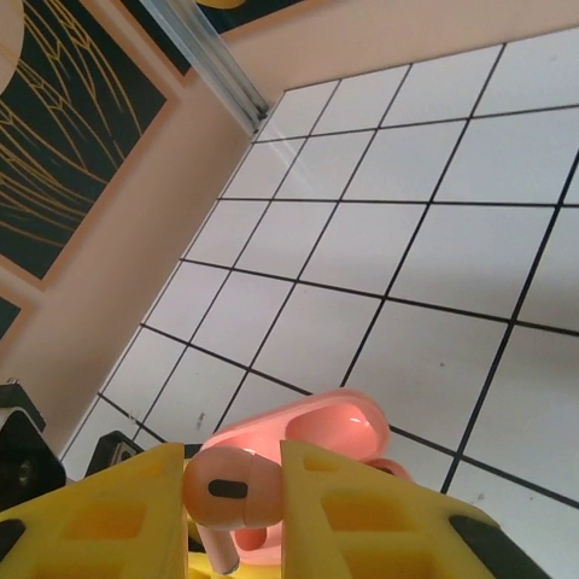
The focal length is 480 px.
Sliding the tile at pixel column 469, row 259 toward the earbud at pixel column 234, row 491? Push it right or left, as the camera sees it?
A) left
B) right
A) left
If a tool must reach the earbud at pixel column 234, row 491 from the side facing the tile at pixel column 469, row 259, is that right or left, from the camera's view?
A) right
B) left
A) right
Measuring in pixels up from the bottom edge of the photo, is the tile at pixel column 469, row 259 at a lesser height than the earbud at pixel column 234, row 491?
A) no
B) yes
A) no
